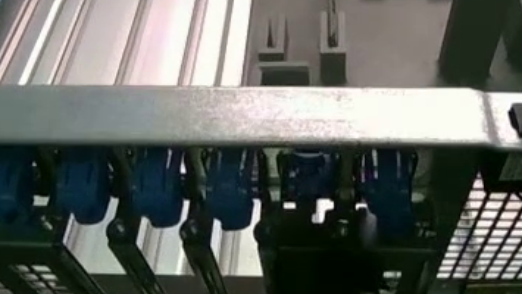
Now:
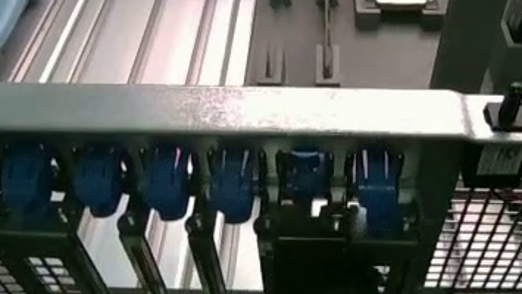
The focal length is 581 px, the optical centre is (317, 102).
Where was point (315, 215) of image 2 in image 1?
[319, 221]
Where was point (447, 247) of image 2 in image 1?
[462, 242]
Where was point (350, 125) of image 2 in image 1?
[358, 133]
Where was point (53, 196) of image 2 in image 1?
[36, 201]
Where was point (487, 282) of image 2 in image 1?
[503, 274]
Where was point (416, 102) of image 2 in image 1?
[433, 103]
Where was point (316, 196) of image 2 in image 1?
[322, 197]
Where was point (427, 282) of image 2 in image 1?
[439, 274]
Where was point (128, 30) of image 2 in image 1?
out of view
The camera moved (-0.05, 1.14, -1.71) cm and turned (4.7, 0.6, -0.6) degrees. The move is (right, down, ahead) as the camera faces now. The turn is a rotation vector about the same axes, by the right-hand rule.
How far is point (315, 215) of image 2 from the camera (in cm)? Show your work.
Same point in image 1: (319, 221)
Lens distortion: small
With the camera's turn undone = (319, 221) rotated by (-4.7, -0.6, 0.6) degrees = (311, 272)
Parallax in y = 272 − 215 = 57 px
Pixels from centre = 272 − 102 = 170 px
Depth = (focal length × move down − pixels from centre × move ahead) / parallax = (581 × 1.14 − 170 × (-1.71)) / 57 = (662.34 − (-290.7)) / 57 = 953.04 / 57 = 16.7 cm
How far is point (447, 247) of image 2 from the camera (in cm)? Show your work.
Same point in image 1: (462, 242)
Lens distortion: small
With the camera's turn undone = (462, 242) rotated by (-4.7, -0.6, 0.6) degrees = (457, 295)
Parallax in y = 295 − 247 = 48 px
Pixels from centre = 295 − 102 = 193 px
Depth = (focal length × move down − pixels from centre × move ahead) / parallax = (581 × 1.14 − 193 × (-1.71)) / 48 = (662.34 − (-330.03)) / 48 = 992.37 / 48 = 20.7 cm
